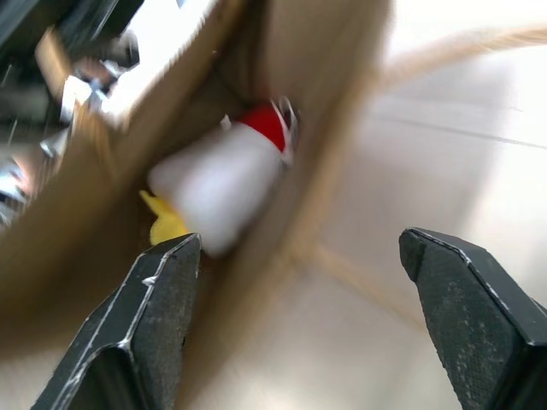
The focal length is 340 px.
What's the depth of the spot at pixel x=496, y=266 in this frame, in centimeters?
6.9 centimeters.

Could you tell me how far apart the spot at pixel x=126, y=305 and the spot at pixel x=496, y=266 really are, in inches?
2.9 inches.

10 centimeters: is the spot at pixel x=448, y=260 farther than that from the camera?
No.

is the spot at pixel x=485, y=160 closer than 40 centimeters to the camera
Yes.

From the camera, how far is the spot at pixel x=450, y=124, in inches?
8.2 inches.

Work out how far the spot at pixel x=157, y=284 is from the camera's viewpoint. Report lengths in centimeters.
6.8 centimeters.

